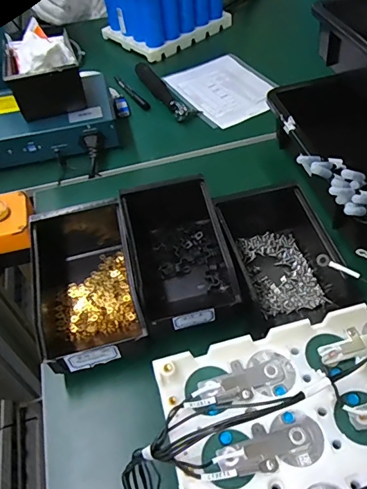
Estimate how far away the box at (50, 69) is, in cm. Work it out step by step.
Endpoints: (33, 17), (56, 116)
Real size ≈ 15.9 cm
Size in the image = √((56 − 33)² + (116 − 17)²) = 102 px
Focal length ≈ 430 px
Distance = focal length × real size ÷ size in the image = 430 × 15.9 ÷ 102 = 67.0 cm
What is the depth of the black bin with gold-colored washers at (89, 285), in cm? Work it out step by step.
Endpoints: (66, 208), (99, 365)
Real size ≈ 18.1 cm
Size in the image = √((99 − 66)² + (365 − 208)²) = 160 px
Distance = focal length × real size ÷ size in the image = 430 × 18.1 ÷ 160 = 48.6 cm
